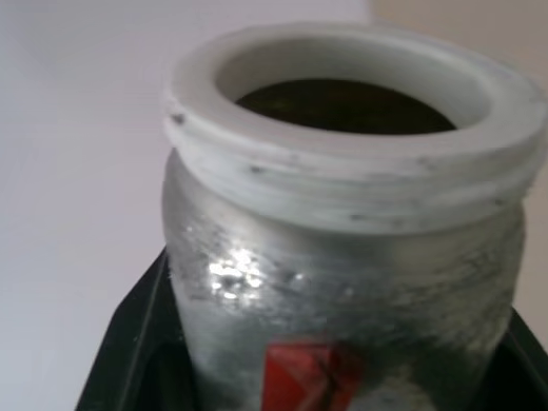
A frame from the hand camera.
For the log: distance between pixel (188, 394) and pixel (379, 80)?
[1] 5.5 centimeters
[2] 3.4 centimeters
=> 1
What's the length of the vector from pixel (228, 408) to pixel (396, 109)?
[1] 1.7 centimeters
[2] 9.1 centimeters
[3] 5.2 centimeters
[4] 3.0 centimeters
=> 3
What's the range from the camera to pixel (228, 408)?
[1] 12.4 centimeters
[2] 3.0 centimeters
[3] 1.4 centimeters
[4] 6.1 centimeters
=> 4
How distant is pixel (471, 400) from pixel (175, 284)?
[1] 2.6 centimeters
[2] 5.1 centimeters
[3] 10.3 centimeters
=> 2
